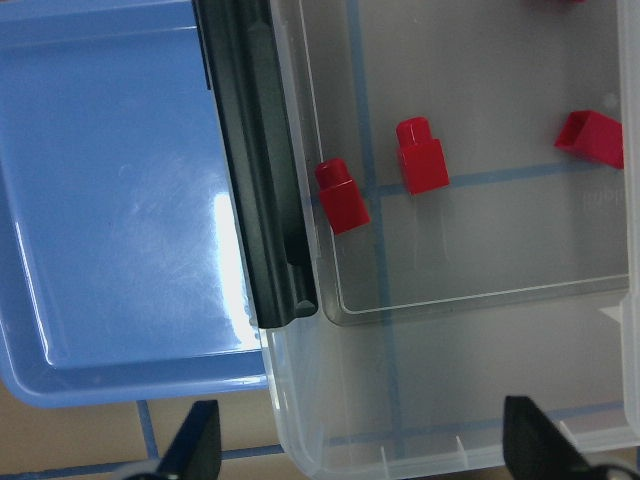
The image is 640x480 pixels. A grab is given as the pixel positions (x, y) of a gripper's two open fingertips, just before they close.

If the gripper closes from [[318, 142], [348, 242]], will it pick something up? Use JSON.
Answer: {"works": true}

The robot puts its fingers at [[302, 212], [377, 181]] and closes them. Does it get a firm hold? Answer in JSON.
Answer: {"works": true}

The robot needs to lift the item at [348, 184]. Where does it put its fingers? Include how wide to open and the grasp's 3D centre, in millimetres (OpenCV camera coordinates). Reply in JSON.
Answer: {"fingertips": [[309, 205], [366, 180]], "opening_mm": 53, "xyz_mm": [13, -42, 392]}

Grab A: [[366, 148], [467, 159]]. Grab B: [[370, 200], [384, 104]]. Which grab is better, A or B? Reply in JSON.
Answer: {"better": "A", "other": "slips"}

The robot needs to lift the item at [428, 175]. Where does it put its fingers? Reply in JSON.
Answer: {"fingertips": [[383, 163], [445, 145]]}

